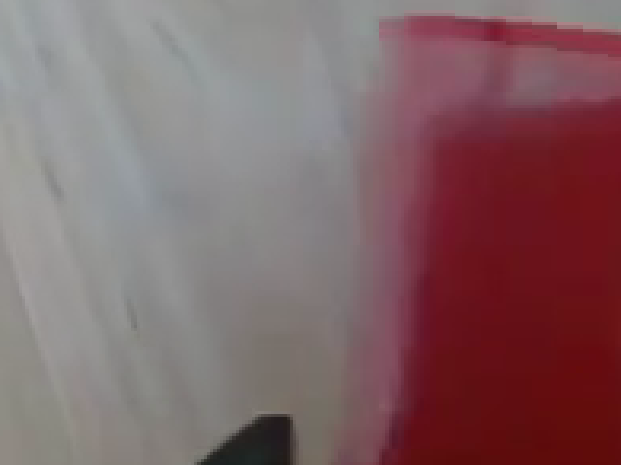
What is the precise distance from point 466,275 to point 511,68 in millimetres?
18

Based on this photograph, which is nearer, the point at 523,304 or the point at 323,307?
the point at 523,304

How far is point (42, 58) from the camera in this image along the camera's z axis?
0.443 feet

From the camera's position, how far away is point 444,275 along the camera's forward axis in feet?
0.28

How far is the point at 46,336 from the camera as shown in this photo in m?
0.14

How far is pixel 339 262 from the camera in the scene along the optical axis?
0.426ft

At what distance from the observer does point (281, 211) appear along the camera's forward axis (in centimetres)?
13.1

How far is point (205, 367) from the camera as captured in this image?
0.13 metres

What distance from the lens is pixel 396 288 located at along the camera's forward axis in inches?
3.44

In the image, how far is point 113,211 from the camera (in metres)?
0.13

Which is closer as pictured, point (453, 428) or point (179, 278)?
point (453, 428)

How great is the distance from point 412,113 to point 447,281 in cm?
1.4

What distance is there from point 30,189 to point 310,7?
0.04 metres

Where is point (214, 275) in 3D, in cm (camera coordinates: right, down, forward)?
(-1.2, 0.6, 13.2)

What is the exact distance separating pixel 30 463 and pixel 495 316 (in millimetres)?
75

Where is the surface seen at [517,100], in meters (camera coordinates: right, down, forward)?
(0.017, -0.011, 0.085)

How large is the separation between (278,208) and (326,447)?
31 millimetres

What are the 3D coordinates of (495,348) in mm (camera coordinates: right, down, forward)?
(16, 10, 86)

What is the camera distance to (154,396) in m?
0.13
